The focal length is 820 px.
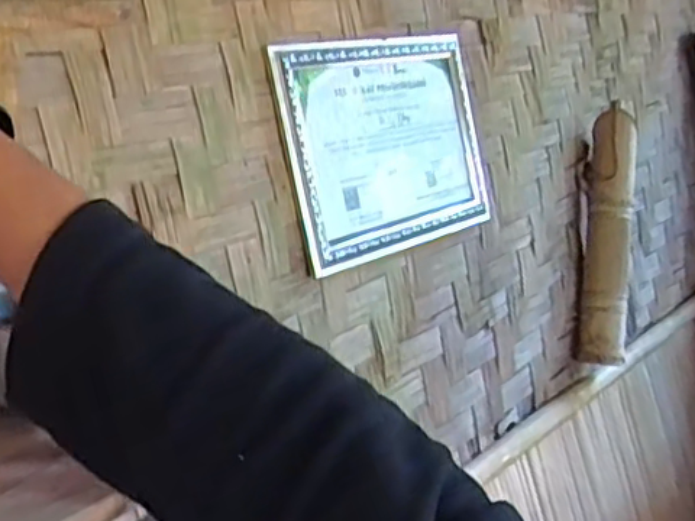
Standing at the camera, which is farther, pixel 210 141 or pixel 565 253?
pixel 565 253

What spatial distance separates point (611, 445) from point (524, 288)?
0.352 metres

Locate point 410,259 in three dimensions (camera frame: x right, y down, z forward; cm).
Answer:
(8.1, -0.1, 104.8)

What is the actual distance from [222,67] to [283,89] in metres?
0.079

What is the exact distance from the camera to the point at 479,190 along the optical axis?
1.153 meters

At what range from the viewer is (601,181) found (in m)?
1.362

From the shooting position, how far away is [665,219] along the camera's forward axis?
5.394 feet

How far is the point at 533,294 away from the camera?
1.271m

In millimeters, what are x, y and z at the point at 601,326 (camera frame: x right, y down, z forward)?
(418, 108, 1334)

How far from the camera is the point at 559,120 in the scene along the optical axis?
52.74 inches

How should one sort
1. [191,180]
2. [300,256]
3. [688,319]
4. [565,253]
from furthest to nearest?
[688,319] → [565,253] → [300,256] → [191,180]

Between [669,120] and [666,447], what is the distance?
0.660m

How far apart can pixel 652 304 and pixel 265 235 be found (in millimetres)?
1018

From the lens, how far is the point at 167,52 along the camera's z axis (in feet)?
2.632

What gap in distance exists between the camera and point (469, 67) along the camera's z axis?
1.162 m

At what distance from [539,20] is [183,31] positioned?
71.5cm

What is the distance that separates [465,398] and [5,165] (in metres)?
0.926

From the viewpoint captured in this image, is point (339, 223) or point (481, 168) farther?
point (481, 168)

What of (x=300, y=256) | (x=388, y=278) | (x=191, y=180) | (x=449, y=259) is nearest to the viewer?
(x=191, y=180)

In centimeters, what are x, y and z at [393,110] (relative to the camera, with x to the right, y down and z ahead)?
(5.7, -18.8, 102.7)

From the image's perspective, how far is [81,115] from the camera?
2.425ft

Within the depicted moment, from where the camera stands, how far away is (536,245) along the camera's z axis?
1275mm
